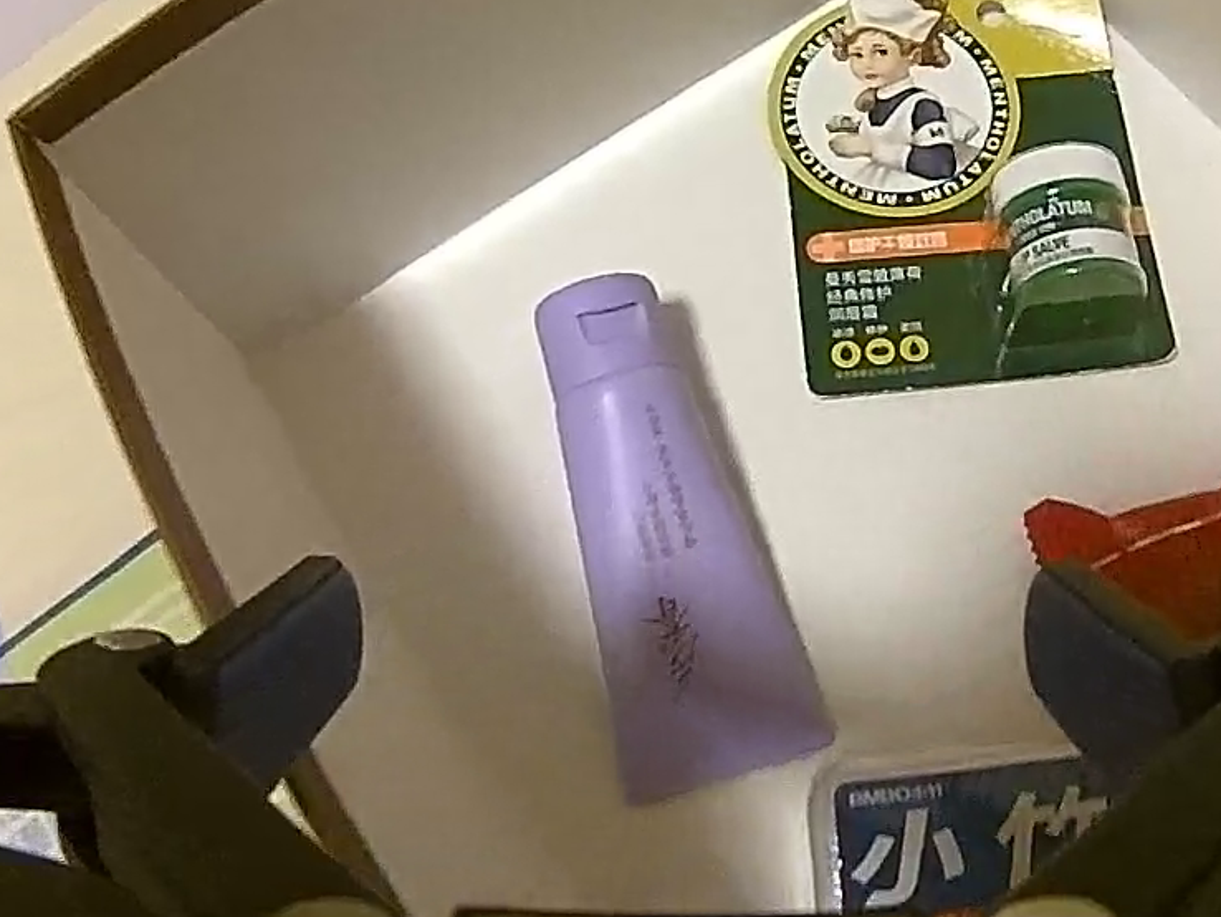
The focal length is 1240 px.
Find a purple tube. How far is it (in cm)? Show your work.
Pixel: (670, 527)
Endpoints: (584, 281), (734, 780)
Size in pixels = √((734 - 584)² + (780 - 281)²) = 521 px
Real size ≈ 11.2 cm
Depth = focal length × real size / size in pixels = 1240 × 11.2 / 521 = 26.7 cm
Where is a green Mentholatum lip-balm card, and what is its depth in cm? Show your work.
Pixel: (970, 199)
Endpoints: (790, 209), (1132, 159)
Size in pixels = √((1132 - 790)² + (209 - 159)²) = 346 px
Real size ≈ 8.5 cm
Depth = focal length × real size / size in pixels = 1240 × 8.5 / 346 = 30.5 cm
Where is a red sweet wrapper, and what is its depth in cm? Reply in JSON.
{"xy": [1198, 571], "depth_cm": 23.1}
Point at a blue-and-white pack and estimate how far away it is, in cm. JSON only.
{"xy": [920, 844], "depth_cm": 21.0}
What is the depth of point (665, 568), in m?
0.252
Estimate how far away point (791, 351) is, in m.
0.291
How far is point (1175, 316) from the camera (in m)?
0.285
